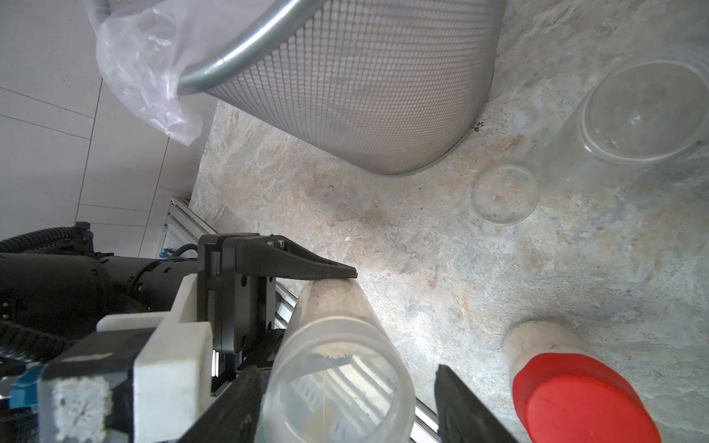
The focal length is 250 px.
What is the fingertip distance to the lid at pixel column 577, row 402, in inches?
6.8 inches.
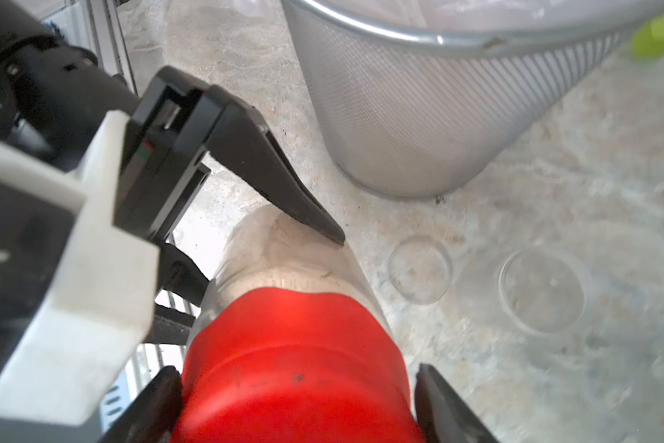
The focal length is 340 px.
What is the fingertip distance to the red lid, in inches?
0.9 inches.
